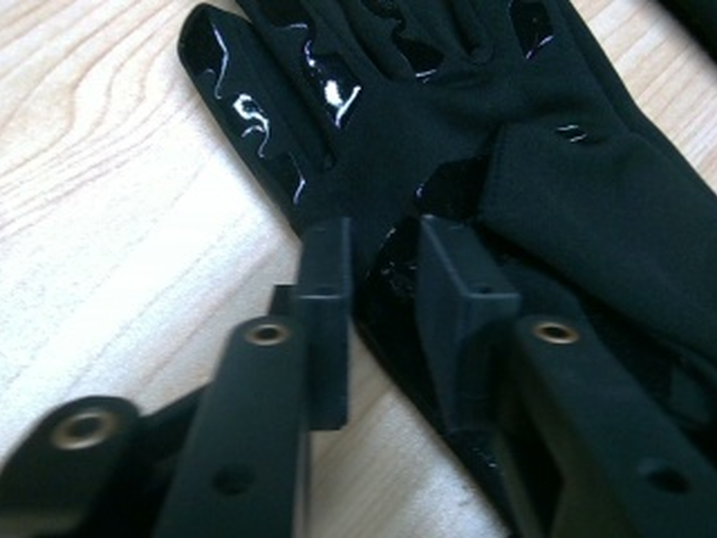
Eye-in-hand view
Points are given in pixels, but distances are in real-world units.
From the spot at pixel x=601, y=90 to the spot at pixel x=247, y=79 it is 0.09 m.
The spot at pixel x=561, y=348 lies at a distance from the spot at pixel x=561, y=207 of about 0.05 m.
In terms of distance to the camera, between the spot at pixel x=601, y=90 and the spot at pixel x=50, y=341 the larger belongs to the spot at pixel x=601, y=90.
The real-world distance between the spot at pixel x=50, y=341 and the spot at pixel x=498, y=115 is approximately 0.11 m.
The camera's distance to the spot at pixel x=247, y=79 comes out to 0.11 m.
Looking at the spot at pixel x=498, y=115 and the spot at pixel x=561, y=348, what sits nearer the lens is the spot at pixel x=561, y=348.
